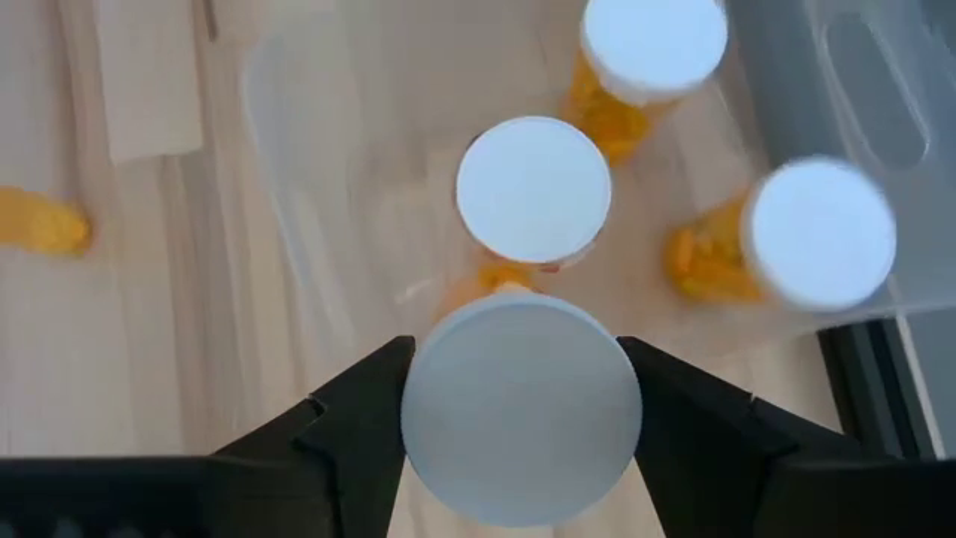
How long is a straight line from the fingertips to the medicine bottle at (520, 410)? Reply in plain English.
The straight-line distance between the gripper tips and the medicine bottle at (520, 410) is 2.4 centimetres.
